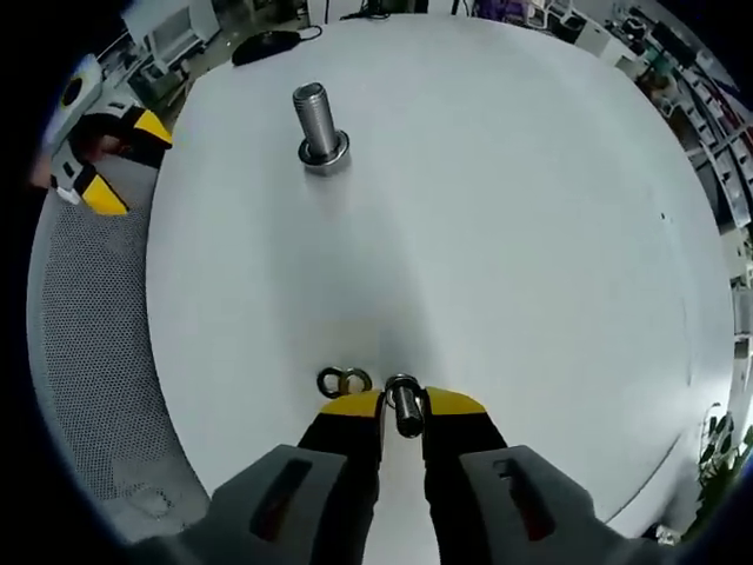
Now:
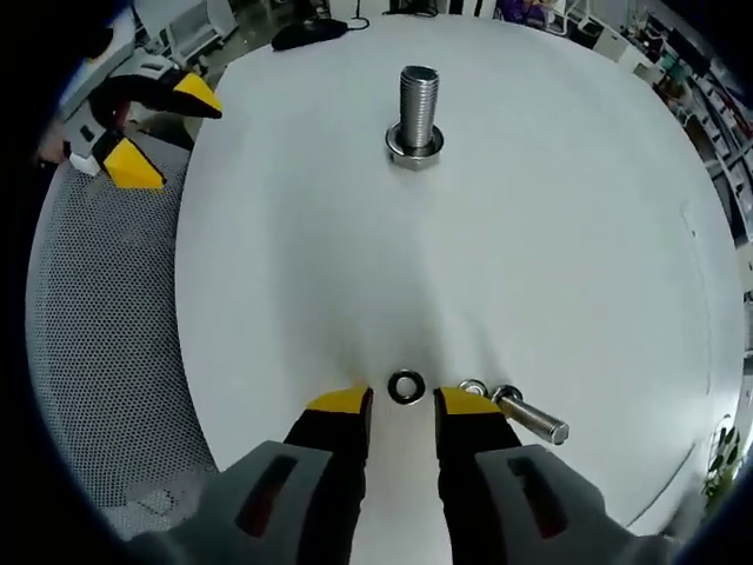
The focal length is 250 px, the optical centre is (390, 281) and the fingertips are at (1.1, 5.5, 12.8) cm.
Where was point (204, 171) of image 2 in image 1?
[170, 192]
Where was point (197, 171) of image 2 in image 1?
[163, 193]
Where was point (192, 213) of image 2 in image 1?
[158, 236]
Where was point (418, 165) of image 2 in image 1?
[327, 171]
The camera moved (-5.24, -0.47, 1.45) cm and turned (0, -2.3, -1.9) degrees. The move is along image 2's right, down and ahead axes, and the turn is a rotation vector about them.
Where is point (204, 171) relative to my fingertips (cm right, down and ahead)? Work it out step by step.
Same point in image 1: (170, 192)
Lens distortion: too large to triangulate
Depth by eye ≈ 16.3 cm
Right of the camera ≈ -17.1 cm
Down from the camera ≈ -10.1 cm
From the fingertips = (right, down, depth) − fingertips = (-17.1, -10.1, 16.3) − (1.1, 5.5, 12.8) = (-18.2, -15.6, 3.5) cm
If I closed now, would that point be between the fingertips? no
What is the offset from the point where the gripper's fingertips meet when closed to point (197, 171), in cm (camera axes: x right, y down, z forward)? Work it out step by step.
Same point in image 1: (163, 193)
Lens distortion: too large to triangulate
Depth by eye ≈ 16.4 cm
Right of the camera ≈ -18.3 cm
Down from the camera ≈ -10.4 cm
From the fingertips = (right, down, depth) − fingertips = (-18.3, -10.4, 16.4) − (1.1, 5.5, 12.8) = (-19.4, -15.9, 3.6) cm
If I closed now, would that point be between the fingertips? no
